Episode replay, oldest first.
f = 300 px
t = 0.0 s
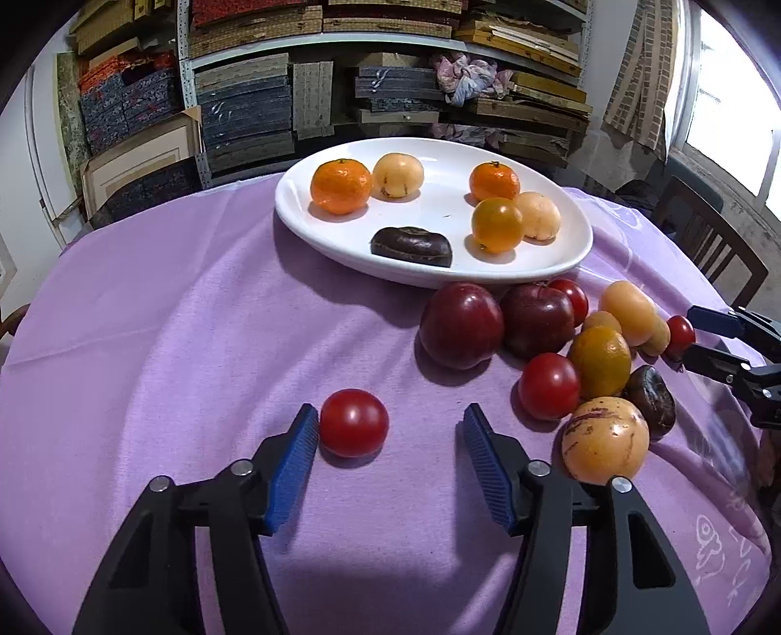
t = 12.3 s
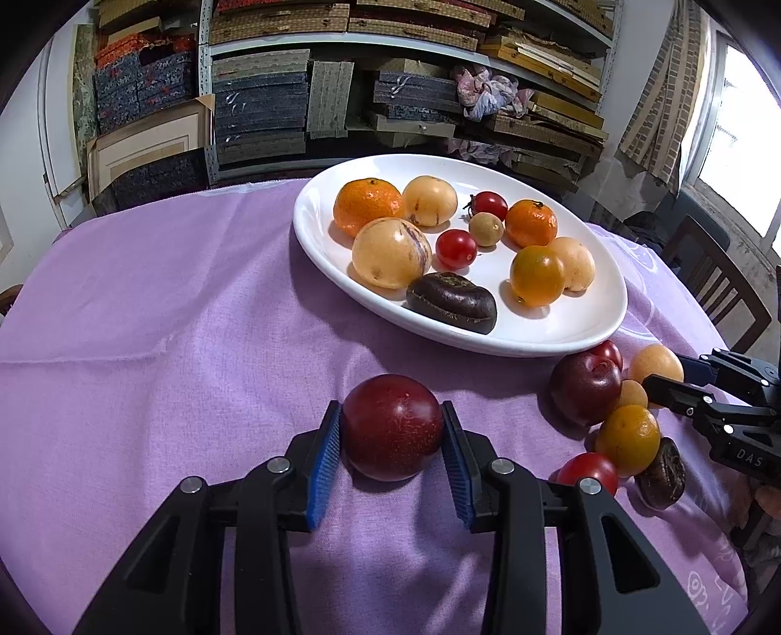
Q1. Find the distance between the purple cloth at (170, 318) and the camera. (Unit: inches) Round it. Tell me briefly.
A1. The depth at the purple cloth at (170, 318) is 6 inches.

